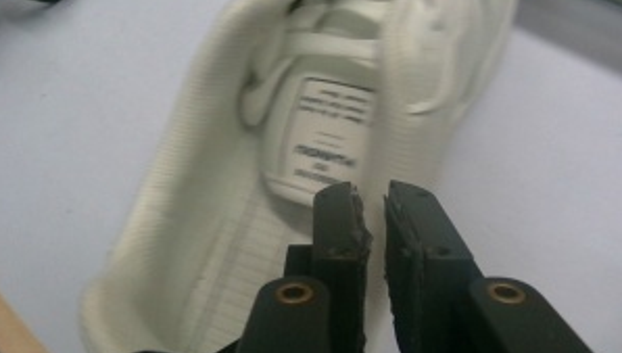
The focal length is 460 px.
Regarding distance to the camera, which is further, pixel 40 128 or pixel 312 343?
pixel 40 128

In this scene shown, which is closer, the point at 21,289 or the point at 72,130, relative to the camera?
the point at 21,289

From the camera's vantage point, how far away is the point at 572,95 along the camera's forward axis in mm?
213

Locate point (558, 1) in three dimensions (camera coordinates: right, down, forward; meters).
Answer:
(0.133, -0.094, 0.239)

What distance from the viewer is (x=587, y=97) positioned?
0.695 ft

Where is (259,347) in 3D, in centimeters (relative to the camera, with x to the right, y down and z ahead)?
(-0.7, 2.3, 6.0)

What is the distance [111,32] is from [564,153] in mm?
257

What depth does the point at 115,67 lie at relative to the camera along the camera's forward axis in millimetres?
264

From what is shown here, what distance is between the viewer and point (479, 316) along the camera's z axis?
65mm

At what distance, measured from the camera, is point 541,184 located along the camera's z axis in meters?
0.196

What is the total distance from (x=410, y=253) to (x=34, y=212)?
215 millimetres

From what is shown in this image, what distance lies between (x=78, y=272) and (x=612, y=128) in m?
0.255

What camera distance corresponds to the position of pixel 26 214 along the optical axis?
9.06 inches

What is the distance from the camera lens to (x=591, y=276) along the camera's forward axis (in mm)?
176

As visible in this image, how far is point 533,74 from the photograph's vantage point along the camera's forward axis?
0.222 metres

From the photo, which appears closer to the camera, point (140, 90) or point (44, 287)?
point (44, 287)

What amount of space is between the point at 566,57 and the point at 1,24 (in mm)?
331

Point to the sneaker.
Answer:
(307,132)
